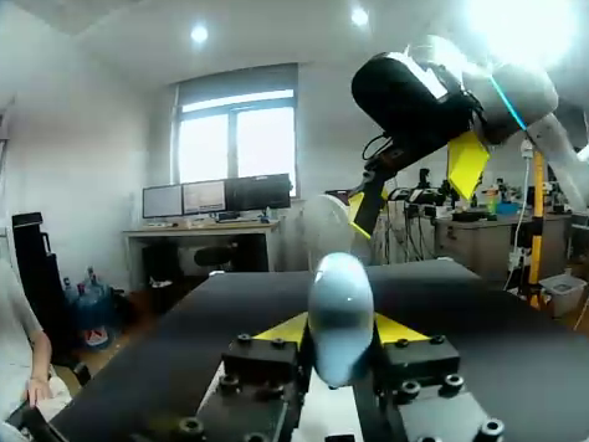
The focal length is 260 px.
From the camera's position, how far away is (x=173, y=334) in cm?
37.4

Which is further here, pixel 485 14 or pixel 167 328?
pixel 485 14

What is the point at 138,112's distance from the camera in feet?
8.420

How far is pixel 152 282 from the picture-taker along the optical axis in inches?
79.51

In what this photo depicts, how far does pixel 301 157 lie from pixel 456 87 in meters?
2.623

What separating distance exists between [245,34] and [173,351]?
8.805 ft

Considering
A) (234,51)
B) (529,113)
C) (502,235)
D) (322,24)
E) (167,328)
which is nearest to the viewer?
(529,113)

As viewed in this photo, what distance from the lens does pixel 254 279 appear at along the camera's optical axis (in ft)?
2.166

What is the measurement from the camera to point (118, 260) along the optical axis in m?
2.286

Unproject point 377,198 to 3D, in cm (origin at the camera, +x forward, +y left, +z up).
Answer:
(22.2, -7.2, 2.0)

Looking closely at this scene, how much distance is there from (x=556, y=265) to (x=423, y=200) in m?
1.280

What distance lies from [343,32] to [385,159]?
2.583 metres

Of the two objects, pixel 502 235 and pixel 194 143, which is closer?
pixel 502 235

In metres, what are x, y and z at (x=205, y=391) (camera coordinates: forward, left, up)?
(0.241, 0.111, -0.192)

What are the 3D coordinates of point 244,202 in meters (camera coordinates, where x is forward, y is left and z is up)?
(2.572, 0.504, 0.176)

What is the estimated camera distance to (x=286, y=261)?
280.7cm

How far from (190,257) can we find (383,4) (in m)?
3.222

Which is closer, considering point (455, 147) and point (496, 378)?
point (455, 147)

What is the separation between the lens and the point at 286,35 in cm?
213.0

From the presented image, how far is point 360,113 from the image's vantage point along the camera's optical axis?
264.2 centimetres

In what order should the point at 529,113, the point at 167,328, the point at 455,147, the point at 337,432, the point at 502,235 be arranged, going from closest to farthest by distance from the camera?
the point at 455,147, the point at 337,432, the point at 529,113, the point at 167,328, the point at 502,235

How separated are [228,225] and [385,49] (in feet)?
7.950

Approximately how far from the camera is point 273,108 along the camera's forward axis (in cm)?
285.7
